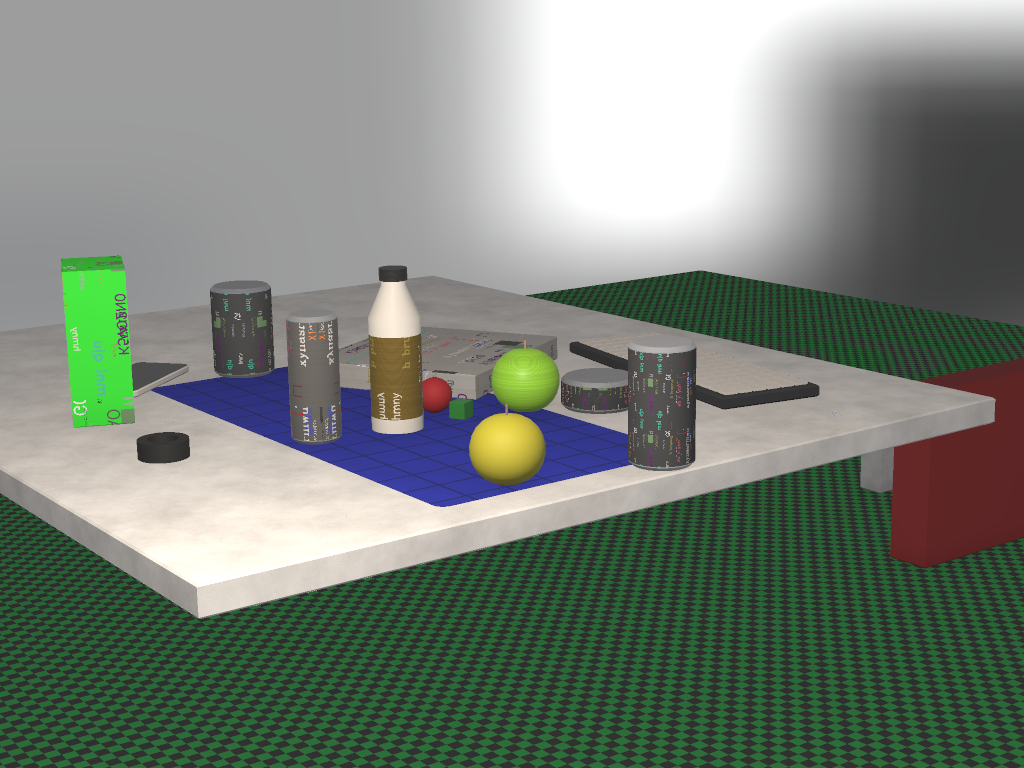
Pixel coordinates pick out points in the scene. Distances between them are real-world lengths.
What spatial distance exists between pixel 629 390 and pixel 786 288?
6.02 metres

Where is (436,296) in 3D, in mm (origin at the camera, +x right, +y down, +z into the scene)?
(-117, -135, 2591)

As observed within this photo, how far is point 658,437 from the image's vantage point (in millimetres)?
1608

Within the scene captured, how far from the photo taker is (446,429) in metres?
1.79

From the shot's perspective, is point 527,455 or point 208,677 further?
point 208,677

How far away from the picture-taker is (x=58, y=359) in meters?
2.17

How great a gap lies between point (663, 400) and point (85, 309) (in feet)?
2.10

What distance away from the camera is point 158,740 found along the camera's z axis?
301.1cm

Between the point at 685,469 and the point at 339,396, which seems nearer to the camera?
the point at 685,469

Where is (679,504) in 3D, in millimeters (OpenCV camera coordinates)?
(436, 313, 4358)

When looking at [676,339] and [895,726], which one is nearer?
[676,339]

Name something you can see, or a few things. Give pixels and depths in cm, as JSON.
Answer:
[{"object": "can", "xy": [314, 376], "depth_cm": 171.6}]

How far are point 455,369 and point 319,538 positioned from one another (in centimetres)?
53.9

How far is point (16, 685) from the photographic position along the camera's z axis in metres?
3.26

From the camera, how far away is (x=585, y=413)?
1850 mm

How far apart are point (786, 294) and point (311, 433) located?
5836 mm

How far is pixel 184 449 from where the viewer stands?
66.40 inches

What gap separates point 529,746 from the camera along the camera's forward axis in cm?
296.4
